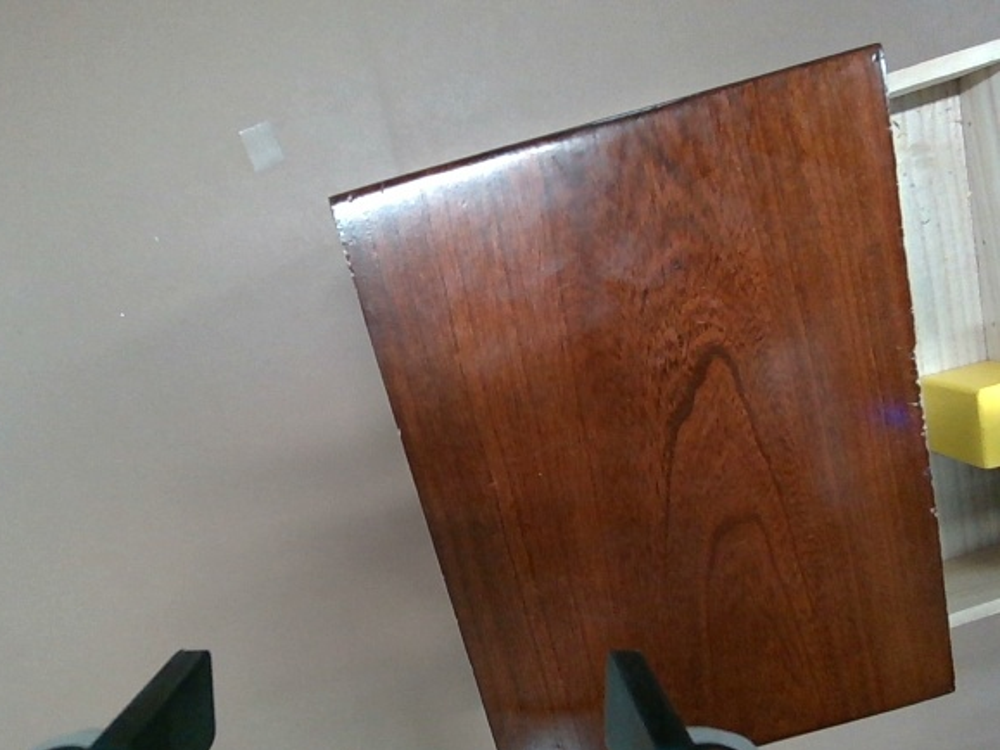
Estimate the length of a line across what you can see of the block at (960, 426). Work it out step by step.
Actual size ≈ 5.9 cm
Endpoints: (960, 367), (960, 460)
Size in pixels = 460 - 367 = 93 px
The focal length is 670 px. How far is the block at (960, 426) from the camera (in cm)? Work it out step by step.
Depth = focal length × actual size / size in pixels = 670 × 5.9 / 93 = 42.5 cm
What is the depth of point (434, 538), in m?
0.338
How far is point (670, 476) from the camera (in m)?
0.334
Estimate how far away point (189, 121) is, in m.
0.482
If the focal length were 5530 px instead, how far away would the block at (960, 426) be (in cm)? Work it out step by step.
Depth = focal length × actual size / size in pixels = 5530 × 5.9 / 93 = 350.8 cm
